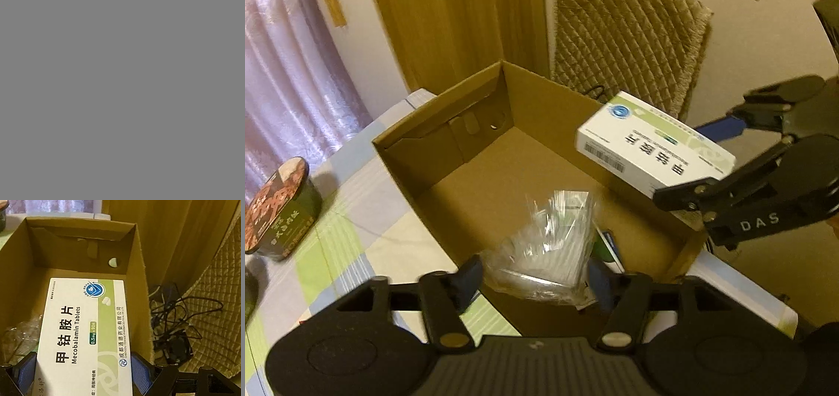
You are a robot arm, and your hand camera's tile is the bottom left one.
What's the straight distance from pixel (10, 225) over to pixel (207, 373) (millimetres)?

626

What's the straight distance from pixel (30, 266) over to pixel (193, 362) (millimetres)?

633

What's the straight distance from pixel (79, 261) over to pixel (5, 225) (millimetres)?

301

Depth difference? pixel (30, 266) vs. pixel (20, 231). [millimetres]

66

